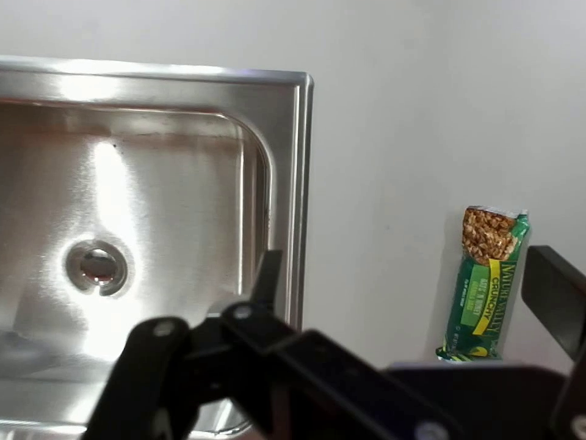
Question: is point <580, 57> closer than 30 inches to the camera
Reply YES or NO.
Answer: YES

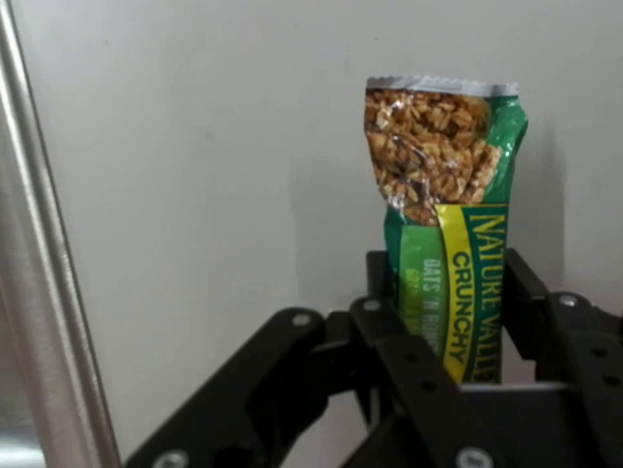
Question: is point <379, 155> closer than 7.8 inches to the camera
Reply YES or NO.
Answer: YES

